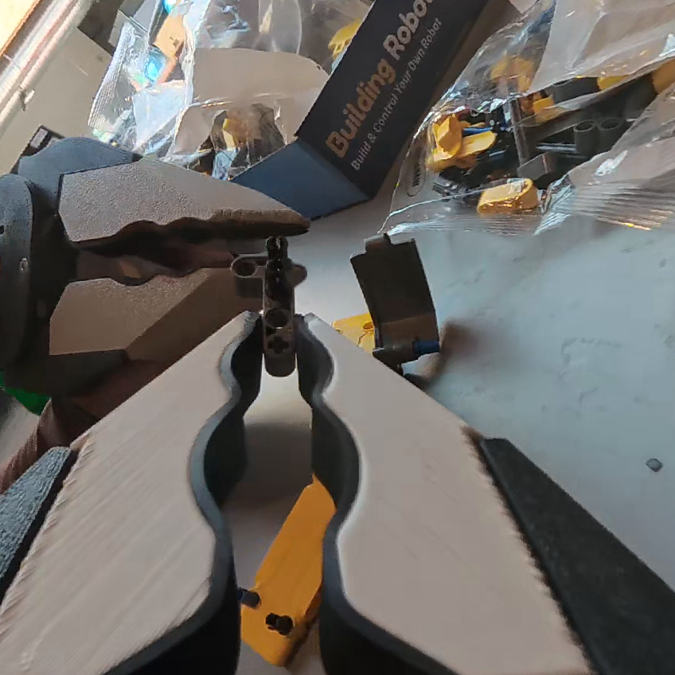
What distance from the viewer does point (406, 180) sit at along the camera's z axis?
0.878 ft

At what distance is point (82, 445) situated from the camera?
0.092 metres

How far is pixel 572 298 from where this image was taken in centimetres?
20.1

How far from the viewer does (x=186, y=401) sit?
0.338ft

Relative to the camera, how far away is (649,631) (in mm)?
71

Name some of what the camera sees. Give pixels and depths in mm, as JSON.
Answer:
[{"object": "open kit box", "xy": [411, 20], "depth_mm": 386}]

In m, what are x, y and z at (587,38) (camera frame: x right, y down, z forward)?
(0.079, -0.095, 0.227)

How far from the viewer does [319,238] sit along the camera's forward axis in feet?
1.359

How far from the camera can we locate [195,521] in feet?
0.260

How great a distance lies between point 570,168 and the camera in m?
0.239
